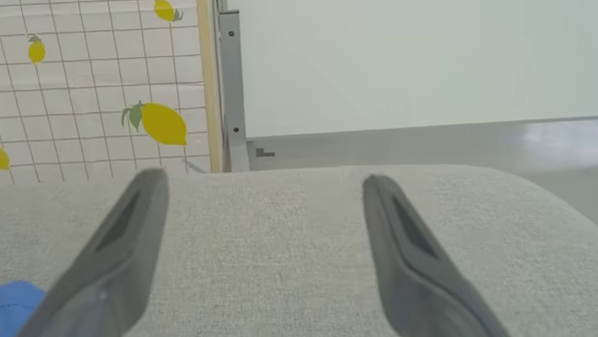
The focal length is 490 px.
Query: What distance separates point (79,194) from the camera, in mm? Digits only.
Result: 411
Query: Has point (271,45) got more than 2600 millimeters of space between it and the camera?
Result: No
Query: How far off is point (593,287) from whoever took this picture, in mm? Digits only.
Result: 321
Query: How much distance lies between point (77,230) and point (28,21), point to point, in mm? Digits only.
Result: 607
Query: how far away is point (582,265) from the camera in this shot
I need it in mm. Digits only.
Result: 342
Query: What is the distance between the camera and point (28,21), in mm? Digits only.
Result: 791
